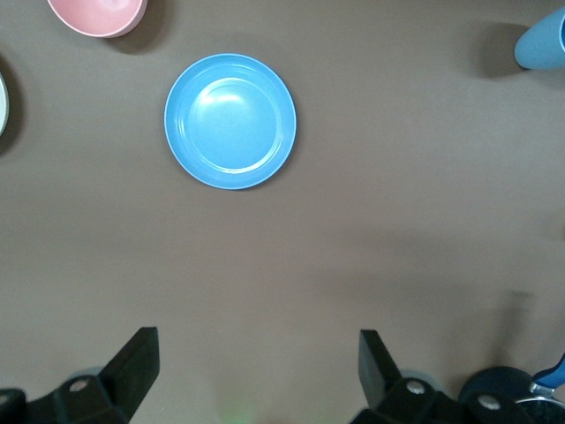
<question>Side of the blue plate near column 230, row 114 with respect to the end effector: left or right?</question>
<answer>Left.</answer>
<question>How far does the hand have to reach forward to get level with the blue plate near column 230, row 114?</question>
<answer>0.389 metres.</answer>
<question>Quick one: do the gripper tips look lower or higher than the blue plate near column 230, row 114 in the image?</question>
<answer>Lower.</answer>
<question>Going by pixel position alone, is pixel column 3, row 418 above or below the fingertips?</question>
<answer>Below.</answer>
